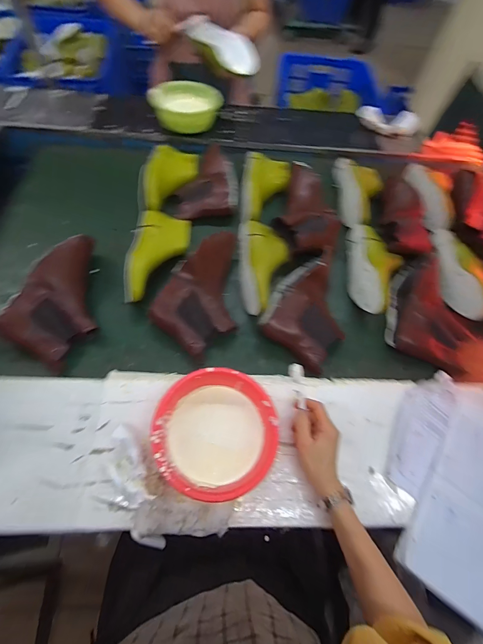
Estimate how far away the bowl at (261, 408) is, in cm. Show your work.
Opposite edges: (214, 368), (214, 502)
Actual size ≈ 22.0 cm
Apparent size = 502 - 368 = 134 px
Focal length ≈ 300 px
Distance = focal length · actual size / apparent size = 300 · 22.0 / 134 = 49.3 cm
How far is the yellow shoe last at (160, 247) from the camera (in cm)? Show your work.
Opposite edges: (161, 212), (130, 303)
Actual size ≈ 22.0 cm
Apparent size = √((161 - 130)² + (303 - 212)²) = 96 px
Distance = focal length · actual size / apparent size = 300 · 22.0 / 96 = 68.8 cm
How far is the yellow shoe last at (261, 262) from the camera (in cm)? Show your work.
Opposite edges: (255, 221), (255, 316)
Actual size ≈ 21.7 cm
Apparent size = 316 - 221 = 95 px
Distance = focal length · actual size / apparent size = 300 · 21.7 / 95 = 68.5 cm
